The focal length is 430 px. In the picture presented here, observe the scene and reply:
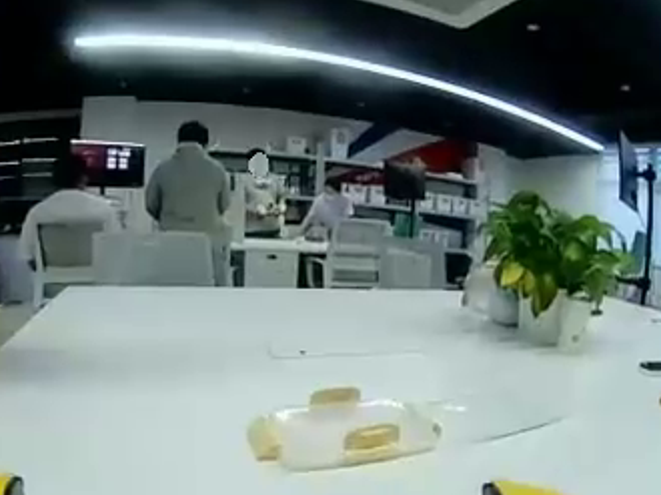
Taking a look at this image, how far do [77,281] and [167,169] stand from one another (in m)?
1.02

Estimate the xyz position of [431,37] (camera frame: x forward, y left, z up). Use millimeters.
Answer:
(3583, -1023, 1985)

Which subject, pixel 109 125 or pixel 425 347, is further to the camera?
pixel 109 125

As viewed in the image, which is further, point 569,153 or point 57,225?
point 569,153

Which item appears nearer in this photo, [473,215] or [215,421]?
[215,421]

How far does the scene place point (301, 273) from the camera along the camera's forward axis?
3.57 m

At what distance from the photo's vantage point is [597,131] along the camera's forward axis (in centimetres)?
520.7

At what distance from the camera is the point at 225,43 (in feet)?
12.71

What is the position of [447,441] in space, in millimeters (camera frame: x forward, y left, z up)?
(416, -136, -206)

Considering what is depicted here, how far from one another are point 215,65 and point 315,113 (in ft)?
6.25

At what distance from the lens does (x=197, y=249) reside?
1.56 m

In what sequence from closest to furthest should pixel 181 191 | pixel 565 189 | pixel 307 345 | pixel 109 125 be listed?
pixel 307 345 < pixel 181 191 < pixel 109 125 < pixel 565 189

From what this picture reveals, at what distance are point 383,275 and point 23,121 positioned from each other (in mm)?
5121

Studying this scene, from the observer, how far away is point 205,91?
220.76 inches

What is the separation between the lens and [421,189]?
4.87 metres

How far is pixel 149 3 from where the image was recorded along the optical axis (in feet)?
9.71

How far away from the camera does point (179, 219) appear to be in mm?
2649

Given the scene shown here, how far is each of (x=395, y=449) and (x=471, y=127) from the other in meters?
6.80

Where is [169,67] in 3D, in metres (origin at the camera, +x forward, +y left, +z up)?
(4.890, 1.999, 2.416)

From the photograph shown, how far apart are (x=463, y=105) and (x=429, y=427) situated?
6.06 m

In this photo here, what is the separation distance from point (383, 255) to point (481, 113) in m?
3.85

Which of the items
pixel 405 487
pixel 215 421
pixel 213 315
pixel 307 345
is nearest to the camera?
pixel 405 487

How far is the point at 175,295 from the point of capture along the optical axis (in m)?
1.09
